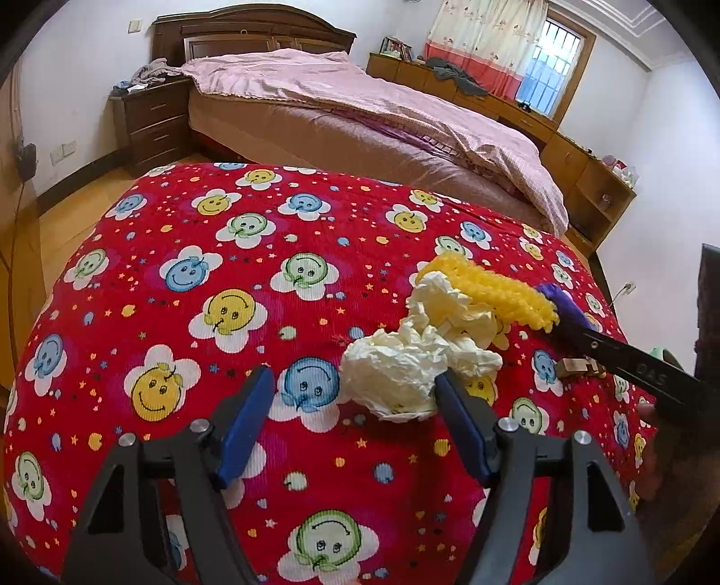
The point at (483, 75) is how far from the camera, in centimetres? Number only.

213.6

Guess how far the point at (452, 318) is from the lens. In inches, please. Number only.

4.6

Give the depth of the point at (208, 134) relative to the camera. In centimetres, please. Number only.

111.3

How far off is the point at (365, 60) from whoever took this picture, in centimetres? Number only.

241.8

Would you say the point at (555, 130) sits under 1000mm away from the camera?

no

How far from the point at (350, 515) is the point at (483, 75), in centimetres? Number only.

362.2

